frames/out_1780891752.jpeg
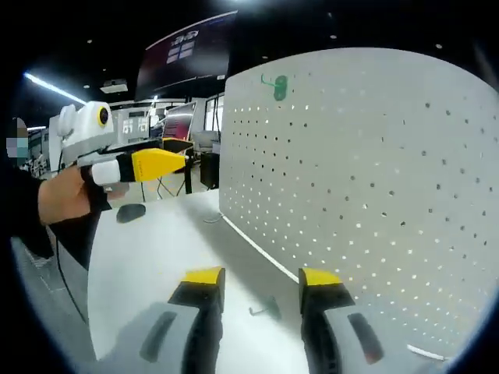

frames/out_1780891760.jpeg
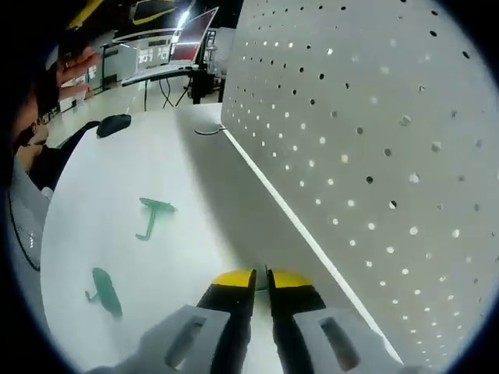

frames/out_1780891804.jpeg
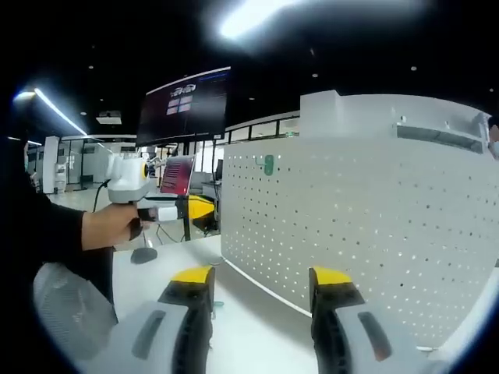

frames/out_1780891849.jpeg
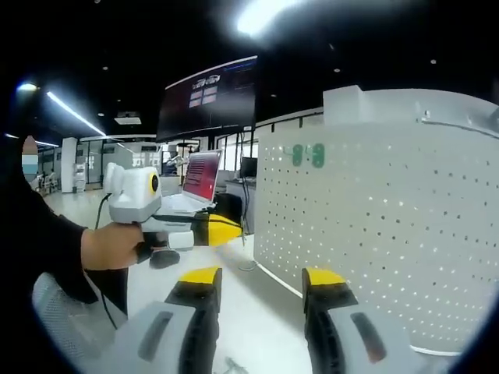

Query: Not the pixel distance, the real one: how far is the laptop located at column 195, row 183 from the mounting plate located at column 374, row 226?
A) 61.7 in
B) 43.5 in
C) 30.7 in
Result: C) 30.7 in
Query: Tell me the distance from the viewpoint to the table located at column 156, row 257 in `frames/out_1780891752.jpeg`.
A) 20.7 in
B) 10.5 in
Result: B) 10.5 in
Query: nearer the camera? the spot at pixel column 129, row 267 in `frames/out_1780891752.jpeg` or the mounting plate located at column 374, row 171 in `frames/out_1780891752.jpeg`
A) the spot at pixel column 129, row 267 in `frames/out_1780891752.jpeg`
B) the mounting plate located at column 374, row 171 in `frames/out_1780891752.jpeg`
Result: B) the mounting plate located at column 374, row 171 in `frames/out_1780891752.jpeg`
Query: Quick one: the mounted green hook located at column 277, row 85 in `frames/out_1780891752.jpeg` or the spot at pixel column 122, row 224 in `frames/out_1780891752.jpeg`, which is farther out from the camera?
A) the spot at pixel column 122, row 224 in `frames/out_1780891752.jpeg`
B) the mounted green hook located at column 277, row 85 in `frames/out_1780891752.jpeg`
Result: A) the spot at pixel column 122, row 224 in `frames/out_1780891752.jpeg`
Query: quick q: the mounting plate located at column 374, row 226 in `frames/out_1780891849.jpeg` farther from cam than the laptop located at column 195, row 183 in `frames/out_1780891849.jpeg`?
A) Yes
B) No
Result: B) No
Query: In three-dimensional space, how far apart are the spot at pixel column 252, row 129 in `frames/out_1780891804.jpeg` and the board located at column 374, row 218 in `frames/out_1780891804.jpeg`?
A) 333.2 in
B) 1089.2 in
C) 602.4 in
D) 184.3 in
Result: D) 184.3 in
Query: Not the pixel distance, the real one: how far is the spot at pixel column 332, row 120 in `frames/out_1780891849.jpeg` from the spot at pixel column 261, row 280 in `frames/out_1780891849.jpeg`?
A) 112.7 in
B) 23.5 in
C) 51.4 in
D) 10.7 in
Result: A) 112.7 in
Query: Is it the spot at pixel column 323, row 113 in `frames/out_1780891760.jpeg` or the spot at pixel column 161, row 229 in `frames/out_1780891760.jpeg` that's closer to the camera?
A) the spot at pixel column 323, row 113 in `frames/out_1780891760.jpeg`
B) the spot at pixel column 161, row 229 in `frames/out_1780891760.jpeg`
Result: A) the spot at pixel column 323, row 113 in `frames/out_1780891760.jpeg`
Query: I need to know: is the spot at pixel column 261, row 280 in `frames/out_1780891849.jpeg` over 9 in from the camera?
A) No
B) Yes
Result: B) Yes
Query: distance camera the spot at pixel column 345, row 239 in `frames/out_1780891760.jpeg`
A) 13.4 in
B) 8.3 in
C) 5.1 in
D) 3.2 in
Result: C) 5.1 in
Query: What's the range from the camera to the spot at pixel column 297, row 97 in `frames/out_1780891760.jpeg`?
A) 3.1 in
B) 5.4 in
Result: B) 5.4 in
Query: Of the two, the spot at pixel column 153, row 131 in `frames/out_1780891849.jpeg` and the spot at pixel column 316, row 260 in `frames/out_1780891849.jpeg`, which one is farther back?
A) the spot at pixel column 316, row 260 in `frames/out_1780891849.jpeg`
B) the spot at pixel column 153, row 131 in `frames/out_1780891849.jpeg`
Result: B) the spot at pixel column 153, row 131 in `frames/out_1780891849.jpeg`
